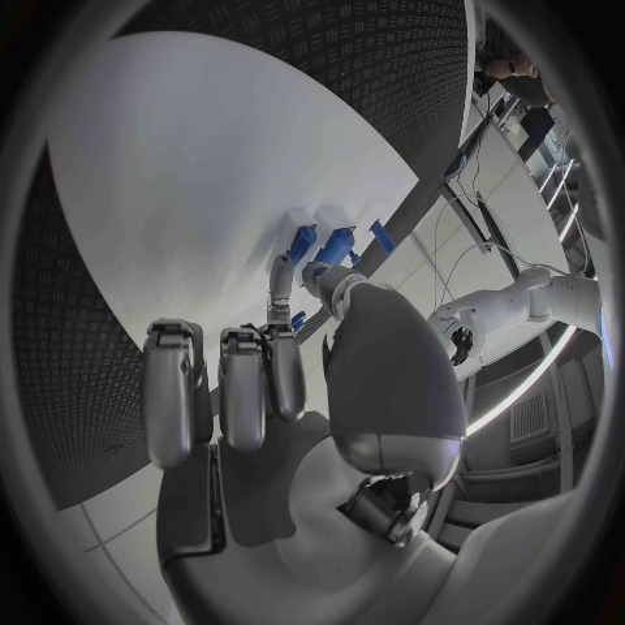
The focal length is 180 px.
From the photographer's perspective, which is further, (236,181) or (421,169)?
(421,169)

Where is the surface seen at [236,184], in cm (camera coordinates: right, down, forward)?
(-3.2, -4.6, 6.7)

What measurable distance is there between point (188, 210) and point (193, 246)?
1.8cm

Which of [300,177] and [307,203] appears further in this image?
[307,203]

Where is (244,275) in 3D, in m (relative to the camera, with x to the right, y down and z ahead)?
(-0.047, -0.021, 0.123)

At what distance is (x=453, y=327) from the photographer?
259 millimetres

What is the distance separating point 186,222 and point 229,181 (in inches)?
0.93

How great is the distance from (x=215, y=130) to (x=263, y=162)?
27 mm

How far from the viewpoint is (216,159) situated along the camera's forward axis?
53 millimetres

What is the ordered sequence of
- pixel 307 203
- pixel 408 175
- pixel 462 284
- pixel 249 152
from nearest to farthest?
pixel 249 152
pixel 307 203
pixel 408 175
pixel 462 284

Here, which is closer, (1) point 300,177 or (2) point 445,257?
(1) point 300,177

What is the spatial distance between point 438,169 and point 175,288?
529 mm

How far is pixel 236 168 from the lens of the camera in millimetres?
61

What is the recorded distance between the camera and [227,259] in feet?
0.323

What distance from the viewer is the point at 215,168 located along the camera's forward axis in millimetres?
55

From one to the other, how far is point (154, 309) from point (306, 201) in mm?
110

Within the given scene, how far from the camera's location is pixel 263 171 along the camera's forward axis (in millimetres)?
72

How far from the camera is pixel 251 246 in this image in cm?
10.7

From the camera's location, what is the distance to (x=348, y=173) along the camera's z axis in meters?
0.115

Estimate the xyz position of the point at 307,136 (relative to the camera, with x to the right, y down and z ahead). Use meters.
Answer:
(0.000, -0.071, 0.071)

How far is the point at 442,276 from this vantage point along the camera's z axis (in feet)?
4.098

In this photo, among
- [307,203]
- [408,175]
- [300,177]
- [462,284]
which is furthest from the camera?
[462,284]

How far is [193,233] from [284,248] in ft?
0.212
